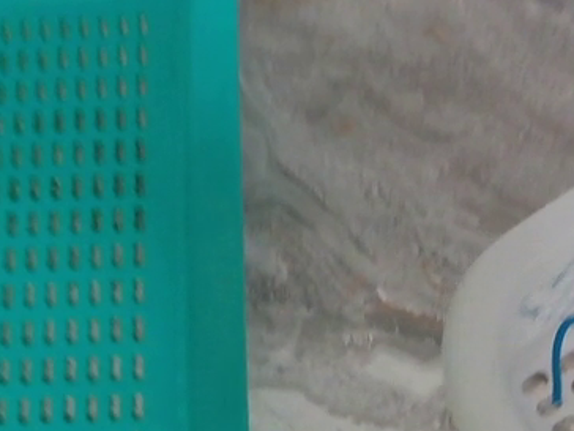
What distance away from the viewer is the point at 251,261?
0.826 ft

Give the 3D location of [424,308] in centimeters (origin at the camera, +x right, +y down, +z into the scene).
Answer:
(5.5, 3.7, 24.5)

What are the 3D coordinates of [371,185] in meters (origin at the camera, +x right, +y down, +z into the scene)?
(0.035, -0.012, 0.260)

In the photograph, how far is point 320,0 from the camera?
0.286m

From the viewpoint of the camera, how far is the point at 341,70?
276 millimetres

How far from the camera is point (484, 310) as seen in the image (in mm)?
141

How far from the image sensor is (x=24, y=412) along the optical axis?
23.5cm

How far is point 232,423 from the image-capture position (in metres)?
0.135

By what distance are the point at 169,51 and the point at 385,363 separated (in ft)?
0.535

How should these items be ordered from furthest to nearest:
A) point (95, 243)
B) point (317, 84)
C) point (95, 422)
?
point (317, 84), point (95, 243), point (95, 422)

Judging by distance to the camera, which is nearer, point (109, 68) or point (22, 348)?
point (22, 348)

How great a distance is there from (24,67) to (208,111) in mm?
162

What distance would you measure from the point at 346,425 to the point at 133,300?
9.7 cm

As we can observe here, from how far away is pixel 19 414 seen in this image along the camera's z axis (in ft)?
0.766

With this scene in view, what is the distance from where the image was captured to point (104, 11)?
283 millimetres

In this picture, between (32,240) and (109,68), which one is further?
(109,68)

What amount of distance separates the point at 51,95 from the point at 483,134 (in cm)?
18.7
